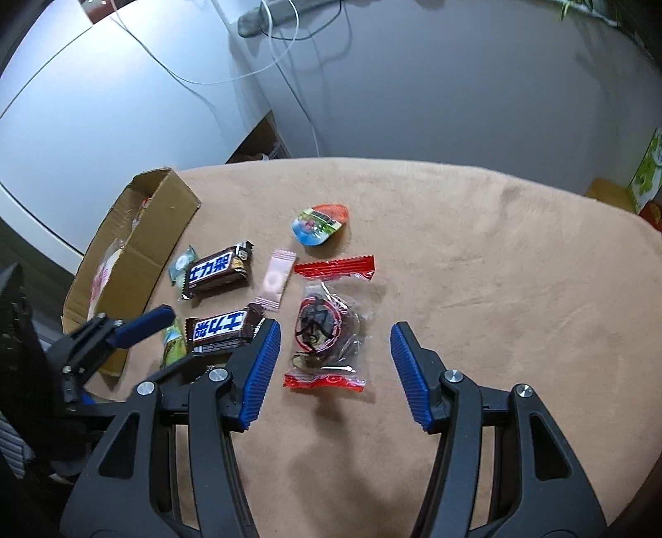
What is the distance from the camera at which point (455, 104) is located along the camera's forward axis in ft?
1.481

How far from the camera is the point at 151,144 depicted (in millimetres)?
384

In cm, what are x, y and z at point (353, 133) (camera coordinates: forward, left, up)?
(66.0, -5.9, 36.5)

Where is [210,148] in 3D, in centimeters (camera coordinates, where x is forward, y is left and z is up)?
(52.7, 29.7, 27.8)

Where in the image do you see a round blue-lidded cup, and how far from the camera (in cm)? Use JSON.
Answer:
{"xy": [319, 224], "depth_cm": 19.0}

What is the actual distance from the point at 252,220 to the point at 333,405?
0.602ft

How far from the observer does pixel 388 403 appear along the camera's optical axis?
0.443 feet

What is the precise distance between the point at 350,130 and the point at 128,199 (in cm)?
58.2

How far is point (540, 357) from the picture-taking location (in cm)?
11.4

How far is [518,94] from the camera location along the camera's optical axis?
13.60 inches

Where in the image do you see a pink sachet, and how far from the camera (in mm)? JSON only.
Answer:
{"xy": [275, 284], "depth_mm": 194}

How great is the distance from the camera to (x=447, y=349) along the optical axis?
14.0 cm

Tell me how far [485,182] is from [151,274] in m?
0.353

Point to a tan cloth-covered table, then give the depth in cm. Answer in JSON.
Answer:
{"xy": [476, 257], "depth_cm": 16.1}

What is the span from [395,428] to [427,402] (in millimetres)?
81

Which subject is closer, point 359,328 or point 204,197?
point 359,328

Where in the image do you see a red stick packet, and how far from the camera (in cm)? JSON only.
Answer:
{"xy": [335, 267], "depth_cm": 16.4}

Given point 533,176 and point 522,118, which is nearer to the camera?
point 522,118

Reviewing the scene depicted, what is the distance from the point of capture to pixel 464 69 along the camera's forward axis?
0.365m

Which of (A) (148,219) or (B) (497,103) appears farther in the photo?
(B) (497,103)

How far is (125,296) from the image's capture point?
0.207m
